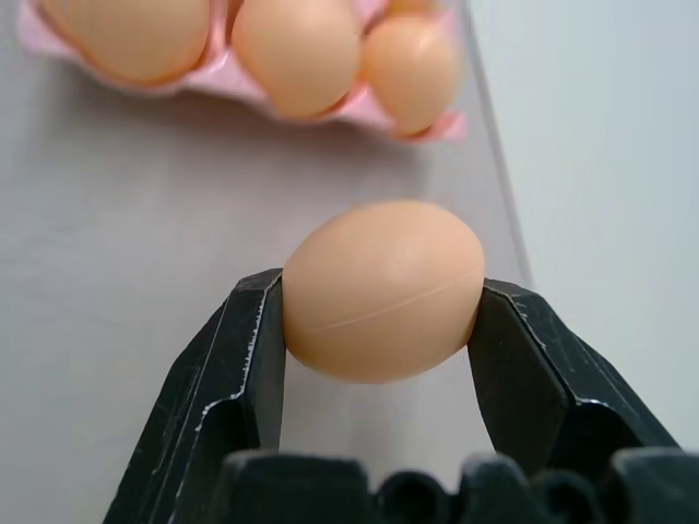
Does the loose egg have a width larger than 0.02 m? Write 1 for yes and 0 for no. 1
